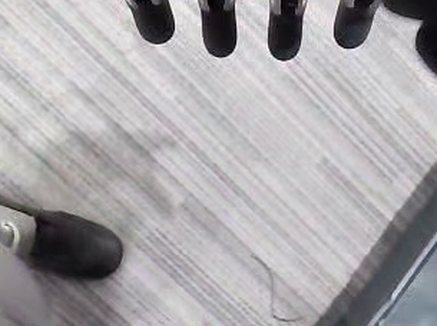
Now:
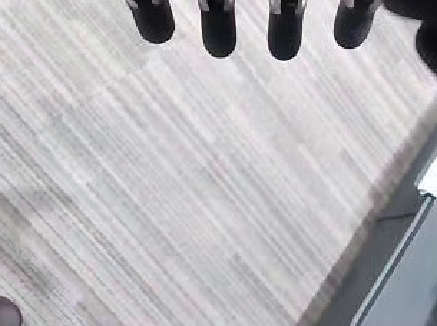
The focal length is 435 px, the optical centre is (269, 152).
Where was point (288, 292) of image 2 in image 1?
[381, 193]
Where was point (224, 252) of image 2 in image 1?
[311, 156]
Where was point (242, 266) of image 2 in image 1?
[330, 168]
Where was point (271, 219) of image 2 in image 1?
[358, 121]
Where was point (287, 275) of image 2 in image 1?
[380, 177]
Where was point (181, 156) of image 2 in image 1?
[261, 63]
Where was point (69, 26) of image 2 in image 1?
out of view
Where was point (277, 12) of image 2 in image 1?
on the gripper
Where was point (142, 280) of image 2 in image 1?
[234, 183]
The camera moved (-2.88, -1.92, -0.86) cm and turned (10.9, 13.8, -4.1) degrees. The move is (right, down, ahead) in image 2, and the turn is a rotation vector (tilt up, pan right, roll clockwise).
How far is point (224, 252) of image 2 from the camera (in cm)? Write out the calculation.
In image 1: (311, 156)
Lens distortion: small
Corrected for the turn = (311, 156) rotated by (-10.9, -13.8, 4.1) degrees = (202, 240)
Shift in x = 202 − 224 = -22 px
Pixels from centre = 202 − 269 = -67 px
Depth = (focal length × move right − pixels from centre × move ahead) / shift = (435 × (-2.88) − (-67) × (-0.86)) / (-22) = (-1252.8 − 57.62) / (-22) = -1310.42 / (-22) = 59.6 cm
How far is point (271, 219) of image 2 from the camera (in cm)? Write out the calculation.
In image 1: (358, 121)
Lens distortion: small
Corrected for the turn = (358, 121) rotated by (-10.9, -13.8, 4.1) degrees = (251, 207)
Shift in x = 251 − 271 = -20 px
Pixels from centre = 251 − 269 = -18 px
Depth = (focal length × move right − pixels from centre × move ahead) / shift = (435 × (-2.88) − (-18) × (-0.86)) / (-20) = (-1252.8 − 15.48) / (-20) = -1268.28 / (-20) = 63.4 cm
